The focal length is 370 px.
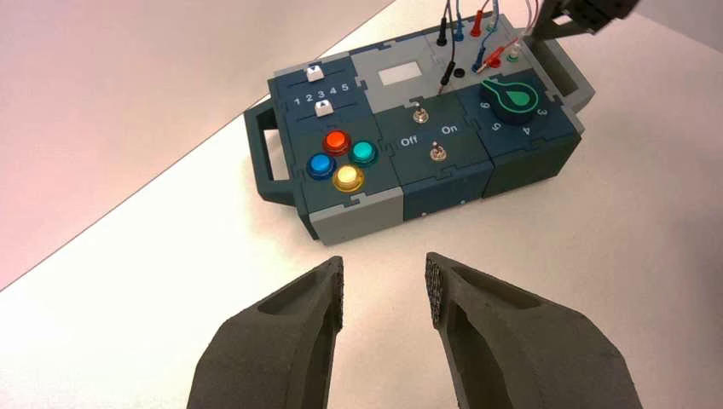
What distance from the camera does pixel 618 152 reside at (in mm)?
473

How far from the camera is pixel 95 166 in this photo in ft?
1.47

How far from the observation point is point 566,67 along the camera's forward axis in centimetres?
43.0

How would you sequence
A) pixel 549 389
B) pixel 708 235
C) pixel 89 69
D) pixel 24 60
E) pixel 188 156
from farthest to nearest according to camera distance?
pixel 188 156
pixel 708 235
pixel 89 69
pixel 24 60
pixel 549 389

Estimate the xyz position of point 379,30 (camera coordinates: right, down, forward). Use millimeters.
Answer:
(32, -291, 607)

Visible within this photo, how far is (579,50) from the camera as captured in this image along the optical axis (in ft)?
1.81

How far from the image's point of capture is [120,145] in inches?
17.80

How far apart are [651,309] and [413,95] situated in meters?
0.35

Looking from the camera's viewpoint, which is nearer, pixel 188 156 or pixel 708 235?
pixel 708 235

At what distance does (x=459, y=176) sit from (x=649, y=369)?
10.67 inches

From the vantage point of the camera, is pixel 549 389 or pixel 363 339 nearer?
pixel 549 389

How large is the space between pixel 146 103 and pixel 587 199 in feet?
1.80

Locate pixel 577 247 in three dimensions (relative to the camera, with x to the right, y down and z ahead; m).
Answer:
(0.252, 0.048, 0.427)

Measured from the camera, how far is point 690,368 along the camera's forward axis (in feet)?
1.20

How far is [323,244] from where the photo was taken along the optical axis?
1.498 feet

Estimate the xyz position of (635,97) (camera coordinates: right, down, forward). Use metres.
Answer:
(0.381, -0.151, 0.506)

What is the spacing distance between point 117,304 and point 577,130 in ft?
1.87

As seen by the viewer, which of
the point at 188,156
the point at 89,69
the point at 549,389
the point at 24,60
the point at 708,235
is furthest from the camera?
the point at 188,156

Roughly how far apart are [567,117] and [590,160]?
0.352 ft

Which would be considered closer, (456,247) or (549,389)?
(549,389)

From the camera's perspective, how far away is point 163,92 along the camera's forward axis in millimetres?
447

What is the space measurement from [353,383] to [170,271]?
0.864ft

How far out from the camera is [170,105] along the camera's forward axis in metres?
0.46
